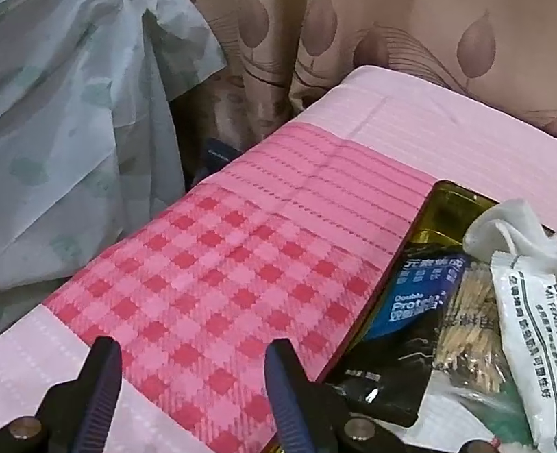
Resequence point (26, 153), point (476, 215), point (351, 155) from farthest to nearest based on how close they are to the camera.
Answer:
point (26, 153) > point (351, 155) > point (476, 215)

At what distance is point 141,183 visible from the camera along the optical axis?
2.521ft

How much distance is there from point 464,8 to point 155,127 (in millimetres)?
585

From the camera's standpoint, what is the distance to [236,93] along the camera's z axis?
2.459 ft

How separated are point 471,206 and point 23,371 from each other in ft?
1.01

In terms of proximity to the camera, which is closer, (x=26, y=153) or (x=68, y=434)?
(x=68, y=434)

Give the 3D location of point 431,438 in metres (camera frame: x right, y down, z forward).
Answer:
(0.072, 0.090, 0.160)

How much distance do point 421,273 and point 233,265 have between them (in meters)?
0.12

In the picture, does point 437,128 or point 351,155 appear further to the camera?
point 437,128

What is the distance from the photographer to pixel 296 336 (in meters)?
0.24

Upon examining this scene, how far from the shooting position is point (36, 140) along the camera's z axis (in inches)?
22.55

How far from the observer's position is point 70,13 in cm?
53.3

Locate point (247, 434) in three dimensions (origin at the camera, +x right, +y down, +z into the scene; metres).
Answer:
(-0.012, 0.105, 0.194)

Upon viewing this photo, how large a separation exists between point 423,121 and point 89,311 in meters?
0.38

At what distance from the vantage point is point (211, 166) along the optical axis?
834 mm

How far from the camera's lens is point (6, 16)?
17.84 inches

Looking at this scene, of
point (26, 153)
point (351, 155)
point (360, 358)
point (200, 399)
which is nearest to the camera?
point (360, 358)

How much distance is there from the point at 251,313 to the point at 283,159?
0.16 metres

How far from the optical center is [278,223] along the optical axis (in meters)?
0.31

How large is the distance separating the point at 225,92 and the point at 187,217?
52.4 centimetres

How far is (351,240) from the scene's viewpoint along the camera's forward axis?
301 mm

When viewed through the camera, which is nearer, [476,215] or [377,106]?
[476,215]

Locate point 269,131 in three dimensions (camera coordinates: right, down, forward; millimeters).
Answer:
(-11, -146, 640)
